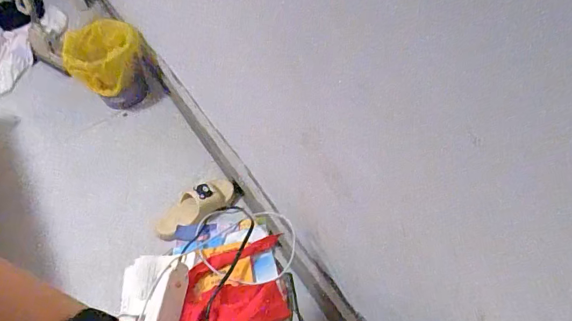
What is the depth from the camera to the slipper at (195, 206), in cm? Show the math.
Opposite edges: (155, 231), (232, 183)
Real span across the view ≈ 30.3 cm
Apparent span = sqrt((232 - 155)^2 + (231 - 183)^2) = 91 px
Focal length ≈ 410 px
Distance from the camera = focal length * real span / apparent span = 410 * 30.3 / 91 = 136.5 cm
